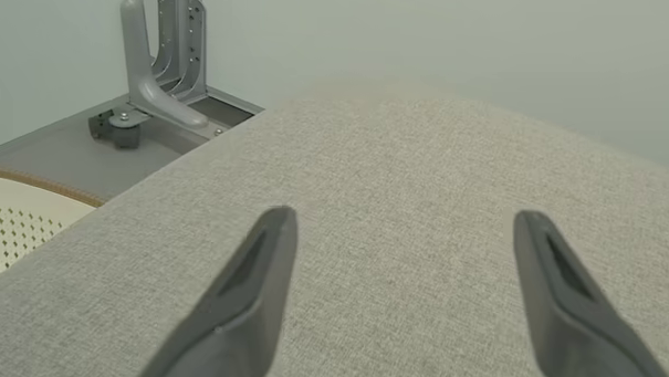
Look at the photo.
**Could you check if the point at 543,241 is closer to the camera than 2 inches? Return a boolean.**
false

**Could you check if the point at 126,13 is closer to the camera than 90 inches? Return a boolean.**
true

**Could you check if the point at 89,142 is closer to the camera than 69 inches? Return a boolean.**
true

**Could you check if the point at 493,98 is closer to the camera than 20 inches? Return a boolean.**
false

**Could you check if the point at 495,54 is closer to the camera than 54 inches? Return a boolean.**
true

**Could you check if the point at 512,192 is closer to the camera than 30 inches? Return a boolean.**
true

